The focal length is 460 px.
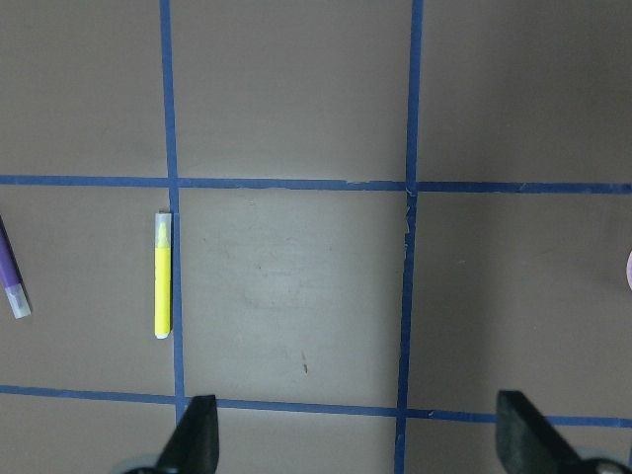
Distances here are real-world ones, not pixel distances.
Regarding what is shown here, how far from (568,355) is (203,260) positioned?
38.3 centimetres

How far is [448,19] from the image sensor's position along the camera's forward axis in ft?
1.38

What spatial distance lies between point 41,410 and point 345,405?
347 millimetres

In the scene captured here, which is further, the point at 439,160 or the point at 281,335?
the point at 281,335

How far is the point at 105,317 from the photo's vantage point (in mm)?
496

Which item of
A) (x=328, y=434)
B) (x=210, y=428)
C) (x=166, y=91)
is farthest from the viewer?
(x=328, y=434)

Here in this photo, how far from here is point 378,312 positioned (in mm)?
470

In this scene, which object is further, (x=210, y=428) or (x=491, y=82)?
(x=491, y=82)

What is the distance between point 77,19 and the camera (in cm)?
45.1

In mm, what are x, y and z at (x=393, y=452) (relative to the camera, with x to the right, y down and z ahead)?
(80, 230, 492)

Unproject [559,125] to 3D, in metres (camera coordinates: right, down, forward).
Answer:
(0.225, -0.106, 0.427)

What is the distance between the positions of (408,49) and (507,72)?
0.307 feet

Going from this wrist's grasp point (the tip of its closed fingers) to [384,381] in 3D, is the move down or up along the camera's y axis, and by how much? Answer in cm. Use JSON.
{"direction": "down", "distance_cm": 9.2}

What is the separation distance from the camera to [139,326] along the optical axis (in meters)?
0.49

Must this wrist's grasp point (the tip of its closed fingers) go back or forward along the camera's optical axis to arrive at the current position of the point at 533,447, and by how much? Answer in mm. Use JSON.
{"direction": "back", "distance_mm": 41}

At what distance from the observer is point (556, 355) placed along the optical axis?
460 millimetres

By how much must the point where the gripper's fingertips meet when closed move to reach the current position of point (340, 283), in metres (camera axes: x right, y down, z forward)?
(0.010, -0.011, 0.308)

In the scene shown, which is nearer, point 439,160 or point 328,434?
point 439,160

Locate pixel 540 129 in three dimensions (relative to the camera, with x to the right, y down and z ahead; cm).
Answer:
(20.8, -10.2, 42.9)

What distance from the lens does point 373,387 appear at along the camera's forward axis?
0.48m

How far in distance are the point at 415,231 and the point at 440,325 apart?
100 millimetres

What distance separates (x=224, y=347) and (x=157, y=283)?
0.318 ft

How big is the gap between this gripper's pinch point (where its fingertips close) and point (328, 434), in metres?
0.37

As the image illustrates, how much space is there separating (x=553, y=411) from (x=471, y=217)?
219 mm

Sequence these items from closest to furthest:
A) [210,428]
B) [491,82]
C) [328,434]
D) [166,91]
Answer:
[210,428] < [491,82] < [166,91] < [328,434]

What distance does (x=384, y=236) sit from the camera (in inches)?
18.00

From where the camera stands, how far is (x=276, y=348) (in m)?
0.48
